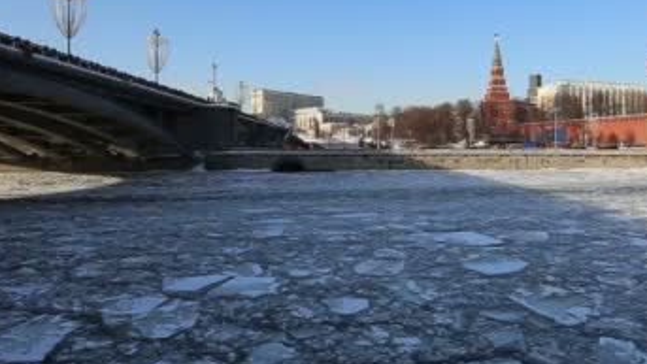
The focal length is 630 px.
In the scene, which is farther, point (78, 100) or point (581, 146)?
point (581, 146)

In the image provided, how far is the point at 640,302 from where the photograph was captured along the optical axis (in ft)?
16.6

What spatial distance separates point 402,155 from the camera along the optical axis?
30973 mm

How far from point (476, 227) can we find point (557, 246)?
2166mm

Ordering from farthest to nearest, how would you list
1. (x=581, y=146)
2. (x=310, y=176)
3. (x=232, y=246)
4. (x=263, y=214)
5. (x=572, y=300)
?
(x=581, y=146)
(x=310, y=176)
(x=263, y=214)
(x=232, y=246)
(x=572, y=300)

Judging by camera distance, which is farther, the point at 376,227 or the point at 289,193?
the point at 289,193

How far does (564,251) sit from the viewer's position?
24.8ft

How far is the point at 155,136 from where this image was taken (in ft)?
91.8

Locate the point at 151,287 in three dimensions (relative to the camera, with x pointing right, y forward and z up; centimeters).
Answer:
(-157, 623, -98)

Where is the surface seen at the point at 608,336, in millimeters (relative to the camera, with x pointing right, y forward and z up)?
(1959, 4201, -1066)

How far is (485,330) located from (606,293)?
1670 millimetres

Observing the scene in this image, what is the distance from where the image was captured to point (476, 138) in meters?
75.7

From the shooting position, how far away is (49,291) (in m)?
6.21

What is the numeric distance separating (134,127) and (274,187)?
27.3 ft

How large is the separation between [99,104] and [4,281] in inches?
647

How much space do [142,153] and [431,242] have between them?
2369 cm

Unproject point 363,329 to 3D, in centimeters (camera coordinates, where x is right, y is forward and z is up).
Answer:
(30, 458, -105)

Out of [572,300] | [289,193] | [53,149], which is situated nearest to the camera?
[572,300]

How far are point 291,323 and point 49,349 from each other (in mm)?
1572

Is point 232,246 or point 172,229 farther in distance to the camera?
point 172,229

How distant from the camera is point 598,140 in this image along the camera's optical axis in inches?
2569

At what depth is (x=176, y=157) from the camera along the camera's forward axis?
3131 cm

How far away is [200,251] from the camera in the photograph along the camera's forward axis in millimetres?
8332
